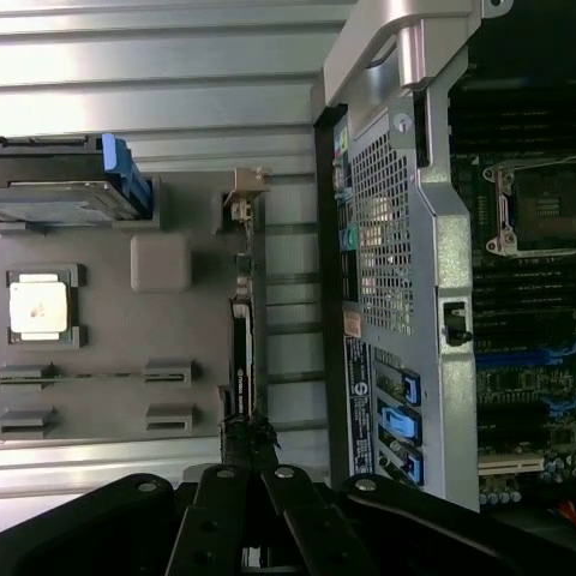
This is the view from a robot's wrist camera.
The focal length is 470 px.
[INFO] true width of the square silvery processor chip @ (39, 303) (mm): 43
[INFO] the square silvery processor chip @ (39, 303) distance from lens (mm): 351
